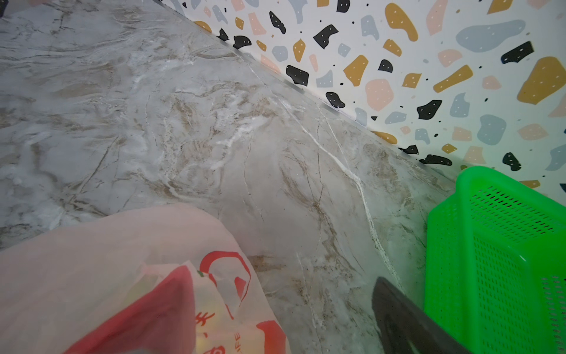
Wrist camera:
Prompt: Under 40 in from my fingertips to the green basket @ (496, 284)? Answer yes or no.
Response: yes

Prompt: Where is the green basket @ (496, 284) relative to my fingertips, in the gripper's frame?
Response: right 14.1 in, down 8.2 in, forward 5.8 in

